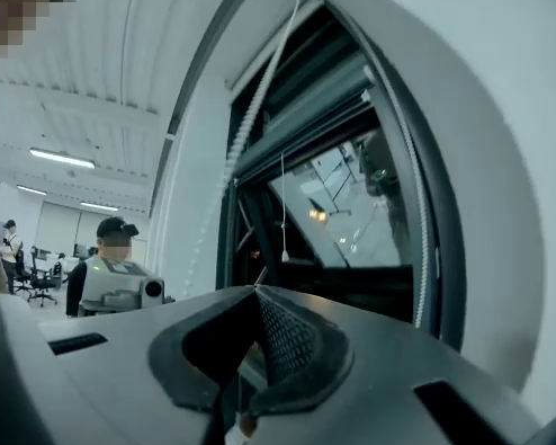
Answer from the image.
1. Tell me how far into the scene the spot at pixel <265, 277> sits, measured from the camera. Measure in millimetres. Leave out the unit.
860
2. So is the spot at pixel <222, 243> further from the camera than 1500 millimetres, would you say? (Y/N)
N.
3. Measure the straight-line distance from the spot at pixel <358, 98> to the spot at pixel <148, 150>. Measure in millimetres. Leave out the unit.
2777
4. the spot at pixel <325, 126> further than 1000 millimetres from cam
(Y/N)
N.
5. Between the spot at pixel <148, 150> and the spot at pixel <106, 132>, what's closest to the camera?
spot at pixel <106, 132>
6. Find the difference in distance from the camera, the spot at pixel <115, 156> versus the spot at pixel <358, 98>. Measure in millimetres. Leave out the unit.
1559
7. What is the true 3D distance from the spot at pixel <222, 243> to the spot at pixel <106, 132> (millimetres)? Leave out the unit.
2440
